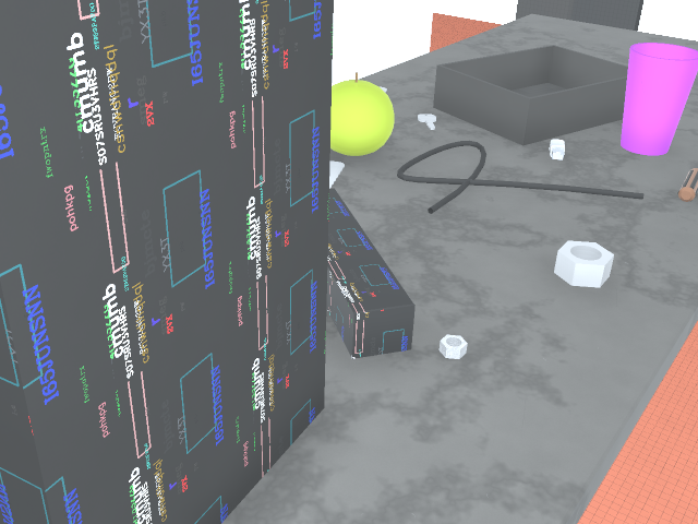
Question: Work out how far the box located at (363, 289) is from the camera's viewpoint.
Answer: 53.0 centimetres.

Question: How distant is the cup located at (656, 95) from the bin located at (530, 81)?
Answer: 26.4 centimetres.

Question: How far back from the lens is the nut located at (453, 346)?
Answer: 52.8 centimetres.

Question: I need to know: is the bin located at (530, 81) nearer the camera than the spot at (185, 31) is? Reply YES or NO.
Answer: NO.

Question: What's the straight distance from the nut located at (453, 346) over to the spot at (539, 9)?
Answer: 206.7 centimetres.

